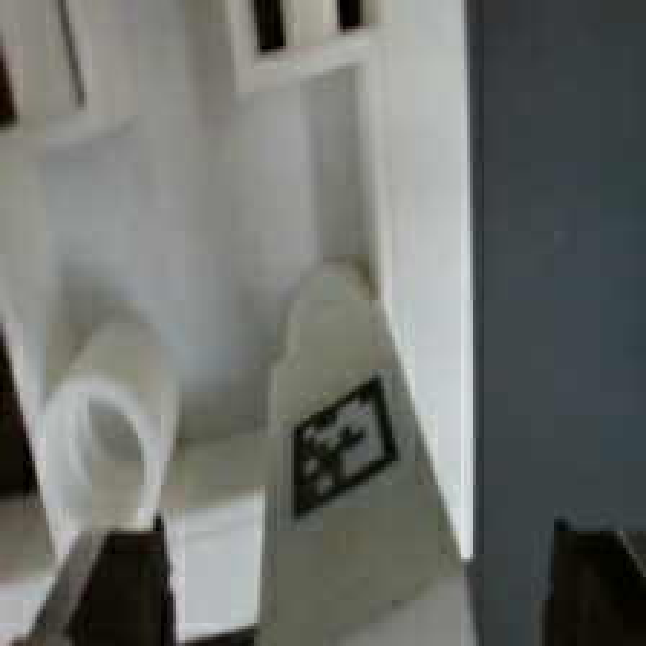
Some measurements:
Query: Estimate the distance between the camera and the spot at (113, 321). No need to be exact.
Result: 14 centimetres
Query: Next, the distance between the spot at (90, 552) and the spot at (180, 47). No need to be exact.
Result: 9 centimetres
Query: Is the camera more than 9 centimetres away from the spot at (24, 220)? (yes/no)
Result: yes
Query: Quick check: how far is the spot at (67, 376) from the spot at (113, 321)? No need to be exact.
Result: 2 centimetres
